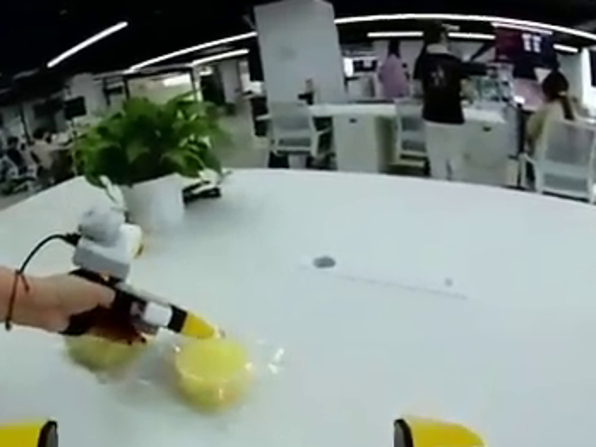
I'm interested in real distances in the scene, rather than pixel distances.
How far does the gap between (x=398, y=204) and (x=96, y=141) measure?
0.72 meters

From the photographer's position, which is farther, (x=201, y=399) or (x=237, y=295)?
(x=237, y=295)

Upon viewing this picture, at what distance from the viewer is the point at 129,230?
0.36 meters

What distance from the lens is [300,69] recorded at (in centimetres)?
527.3

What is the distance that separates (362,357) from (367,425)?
0.10 metres

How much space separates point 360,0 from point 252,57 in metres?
2.08

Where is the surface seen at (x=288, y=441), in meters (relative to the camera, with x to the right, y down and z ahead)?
(-0.001, 0.201, 0.295)

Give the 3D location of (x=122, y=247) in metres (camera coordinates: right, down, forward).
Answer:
(-0.186, 0.023, 0.353)

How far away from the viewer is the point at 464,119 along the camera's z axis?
261.7cm

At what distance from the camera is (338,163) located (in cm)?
336.1

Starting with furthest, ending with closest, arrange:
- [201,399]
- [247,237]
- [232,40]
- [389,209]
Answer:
1. [232,40]
2. [389,209]
3. [247,237]
4. [201,399]

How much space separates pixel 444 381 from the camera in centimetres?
34.9

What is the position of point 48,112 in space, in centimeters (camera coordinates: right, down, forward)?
(-385.6, -194.9, 462.4)

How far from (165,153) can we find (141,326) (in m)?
0.48

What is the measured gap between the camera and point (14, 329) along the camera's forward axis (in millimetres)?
459

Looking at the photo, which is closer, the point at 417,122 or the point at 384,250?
the point at 384,250

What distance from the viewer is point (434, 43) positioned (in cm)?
243.3

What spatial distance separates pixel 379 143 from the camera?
3168 mm

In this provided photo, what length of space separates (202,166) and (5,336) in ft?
1.88

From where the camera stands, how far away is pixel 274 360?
0.40 m

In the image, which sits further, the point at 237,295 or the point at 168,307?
the point at 237,295

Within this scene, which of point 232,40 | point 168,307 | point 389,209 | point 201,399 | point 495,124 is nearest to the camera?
point 201,399

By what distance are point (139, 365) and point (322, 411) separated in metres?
0.23
